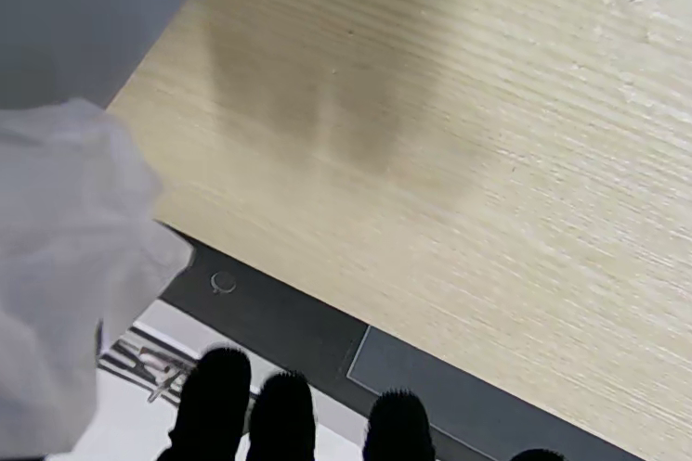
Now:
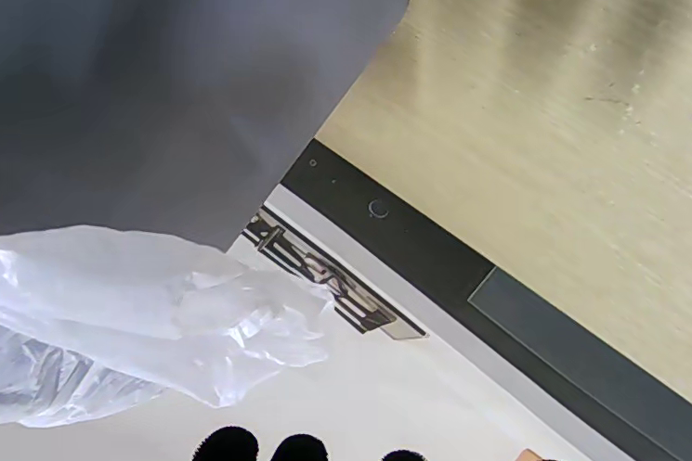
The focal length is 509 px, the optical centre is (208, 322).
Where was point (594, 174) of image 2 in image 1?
[542, 134]
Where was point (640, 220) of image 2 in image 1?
[602, 191]
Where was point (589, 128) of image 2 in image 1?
[545, 50]
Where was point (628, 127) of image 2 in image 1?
[612, 27]
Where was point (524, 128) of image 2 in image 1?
[441, 83]
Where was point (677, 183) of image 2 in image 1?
[676, 108]
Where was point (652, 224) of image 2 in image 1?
[620, 192]
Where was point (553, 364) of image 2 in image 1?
[449, 427]
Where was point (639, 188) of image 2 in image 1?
[610, 137]
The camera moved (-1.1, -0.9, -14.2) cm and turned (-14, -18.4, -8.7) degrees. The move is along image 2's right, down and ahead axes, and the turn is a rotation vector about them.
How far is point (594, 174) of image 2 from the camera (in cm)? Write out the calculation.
In image 1: (542, 134)
Lens distortion: small
With the camera's turn undone = (542, 134) rotated by (14, 18.4, 8.7) degrees = (1002, -37)
Disparity in x = 1002 - 594 = 408 px
Pixels from centre = 1002 - 208 = 794 px
Depth = (focal length · move right - pixels from centre · move ahead) / disparity = (509 · (-1.1) - 794 · (-14.2)) / 408 = (-559.9 - (-11274.8)) / 408 = 10714.9 / 408 = 26.3 cm
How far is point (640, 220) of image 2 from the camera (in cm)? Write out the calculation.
In image 1: (602, 191)
Lens distortion: small
With the camera's turn undone = (602, 191) rotated by (14, 18.4, 8.7) degrees = (1089, 65)
Disparity in x = 1089 - 640 = 449 px
Pixels from centre = 1089 - 208 = 881 px
Depth = (focal length · move right - pixels from centre · move ahead) / disparity = (509 · (-1.1) - 881 · (-14.2)) / 449 = (-559.9 - (-12510.2)) / 449 = 11950.3 / 449 = 26.6 cm
